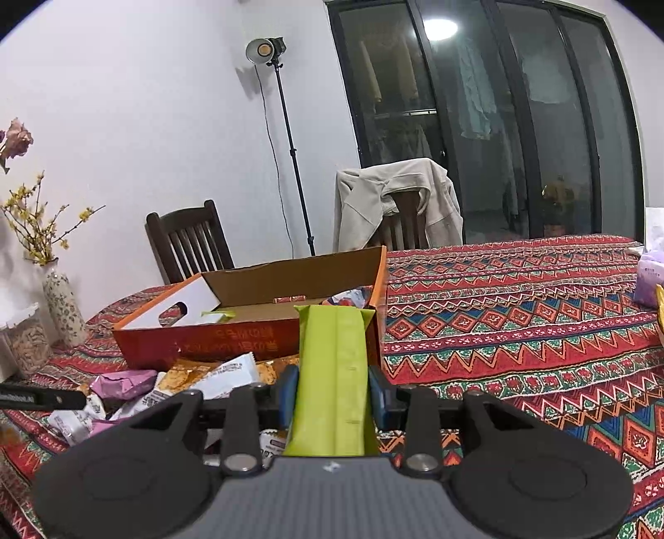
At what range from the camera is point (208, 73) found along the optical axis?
1.169m

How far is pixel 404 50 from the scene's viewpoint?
157.1 cm

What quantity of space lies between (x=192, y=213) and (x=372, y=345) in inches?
42.94

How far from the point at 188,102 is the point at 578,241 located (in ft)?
4.943

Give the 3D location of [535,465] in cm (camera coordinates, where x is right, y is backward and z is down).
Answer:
(4.2, -4.6, 3.4)

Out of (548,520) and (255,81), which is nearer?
(548,520)

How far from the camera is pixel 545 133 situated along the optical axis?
5.064ft

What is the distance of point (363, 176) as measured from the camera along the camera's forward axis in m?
1.234

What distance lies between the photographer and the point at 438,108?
1654 mm

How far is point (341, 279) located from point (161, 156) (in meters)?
0.945

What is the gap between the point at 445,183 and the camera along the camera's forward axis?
1.142 metres

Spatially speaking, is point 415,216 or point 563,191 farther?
point 563,191

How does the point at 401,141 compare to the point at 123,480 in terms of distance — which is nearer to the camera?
the point at 123,480

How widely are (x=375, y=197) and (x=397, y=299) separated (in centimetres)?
92.3

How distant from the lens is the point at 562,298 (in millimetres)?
317

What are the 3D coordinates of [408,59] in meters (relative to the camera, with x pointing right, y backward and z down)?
(0.521, -1.596, -1.656)

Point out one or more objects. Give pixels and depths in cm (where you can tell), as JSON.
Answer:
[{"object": "tissue pack", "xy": [652, 277]}, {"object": "patterned tablecloth", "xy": [518, 324], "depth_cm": 29.5}, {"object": "beige jacket", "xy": [394, 199], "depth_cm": 124.5}, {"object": "orange cardboard box", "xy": [248, 336], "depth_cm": 26.6}, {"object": "long green snack packet", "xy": [334, 373], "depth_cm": 11.4}]

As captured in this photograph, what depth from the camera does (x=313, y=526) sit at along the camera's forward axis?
0.130ft
